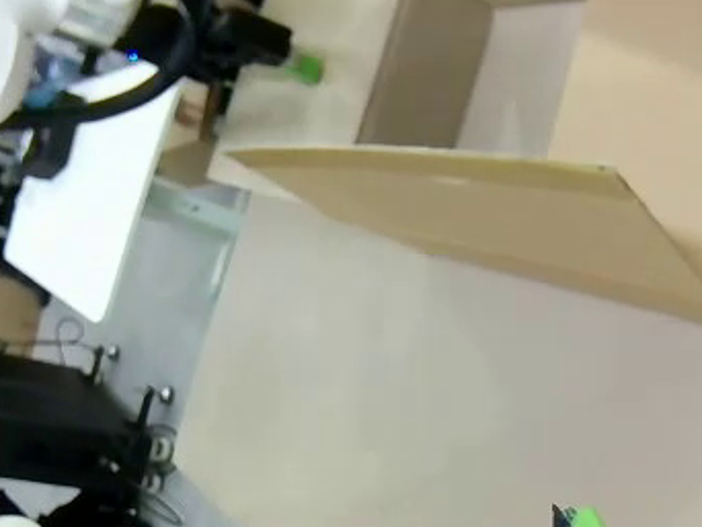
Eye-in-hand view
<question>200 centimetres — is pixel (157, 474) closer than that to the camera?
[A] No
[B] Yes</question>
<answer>A</answer>
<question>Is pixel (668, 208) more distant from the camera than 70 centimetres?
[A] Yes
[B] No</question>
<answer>B</answer>
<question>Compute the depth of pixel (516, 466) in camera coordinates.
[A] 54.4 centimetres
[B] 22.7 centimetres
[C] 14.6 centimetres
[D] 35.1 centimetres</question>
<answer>A</answer>
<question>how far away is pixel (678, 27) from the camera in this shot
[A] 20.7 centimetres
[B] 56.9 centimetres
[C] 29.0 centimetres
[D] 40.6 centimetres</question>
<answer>D</answer>
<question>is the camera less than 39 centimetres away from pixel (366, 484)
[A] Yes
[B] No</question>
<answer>B</answer>
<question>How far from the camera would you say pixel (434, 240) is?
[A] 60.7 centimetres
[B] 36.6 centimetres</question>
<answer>A</answer>
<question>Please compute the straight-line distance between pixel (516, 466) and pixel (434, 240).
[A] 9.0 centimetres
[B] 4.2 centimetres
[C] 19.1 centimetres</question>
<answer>C</answer>
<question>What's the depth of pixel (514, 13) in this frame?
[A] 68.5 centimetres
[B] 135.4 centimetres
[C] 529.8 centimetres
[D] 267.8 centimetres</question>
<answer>A</answer>
